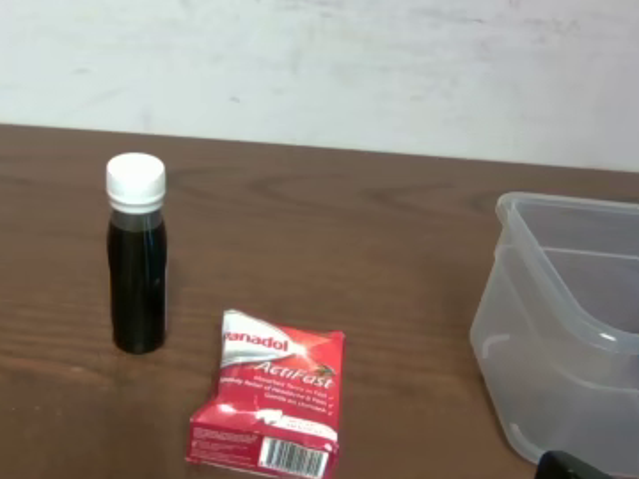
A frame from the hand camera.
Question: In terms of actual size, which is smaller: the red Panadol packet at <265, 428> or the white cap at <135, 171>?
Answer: The white cap

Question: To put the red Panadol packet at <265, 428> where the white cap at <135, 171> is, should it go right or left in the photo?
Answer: Left

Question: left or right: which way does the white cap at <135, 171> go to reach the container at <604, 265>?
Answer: Right

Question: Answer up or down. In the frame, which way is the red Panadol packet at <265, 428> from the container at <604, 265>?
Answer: Down

